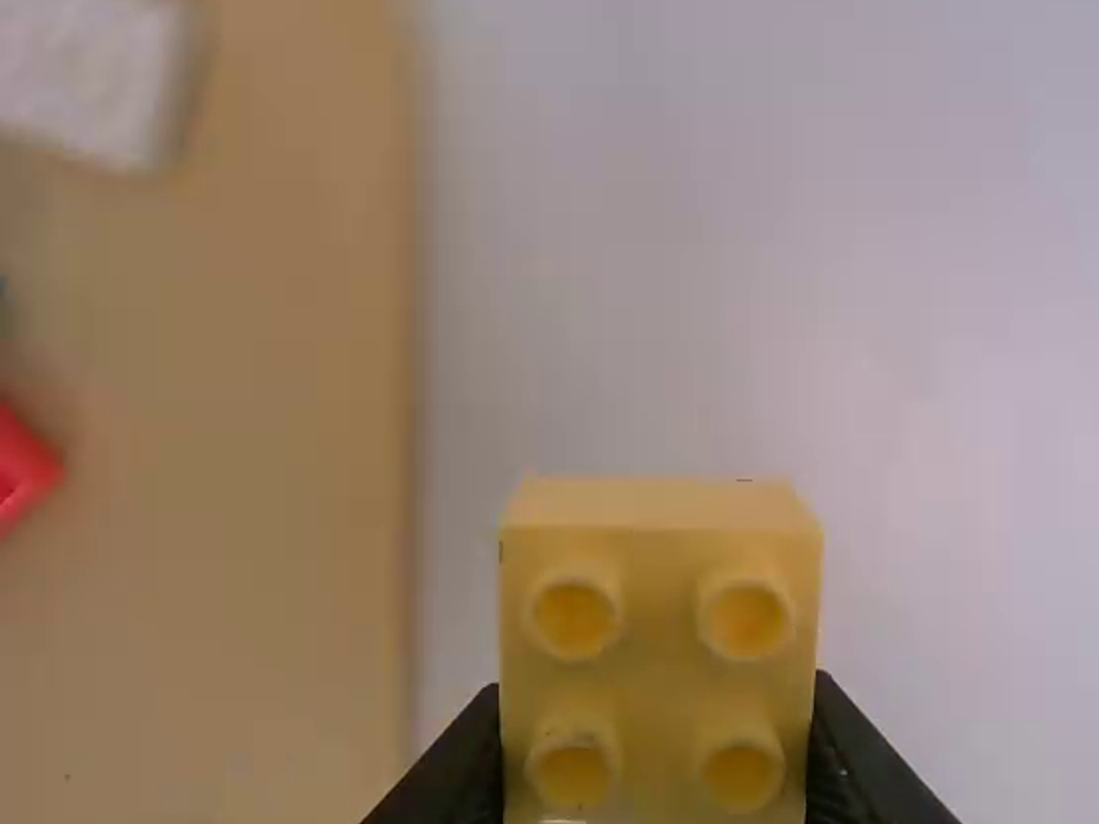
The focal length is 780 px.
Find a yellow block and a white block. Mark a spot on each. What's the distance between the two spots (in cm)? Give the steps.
Yellow block: pixel (662, 597), depth ≈ 8.0 cm
White block: pixel (94, 46), depth ≈ 14.7 cm
Offset in the image plane ≈ 14.2 cm
Depth offset = 14.7 - 8.0 = 6.7 cm
Total distance = √(offset in the image plane² + depth offset²) = √(14.2² + 6.7²) = 15.7 cm
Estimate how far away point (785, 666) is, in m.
0.081
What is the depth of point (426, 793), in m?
0.065
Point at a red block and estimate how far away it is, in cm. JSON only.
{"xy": [28, 464], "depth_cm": 16.2}
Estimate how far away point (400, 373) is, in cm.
16.6
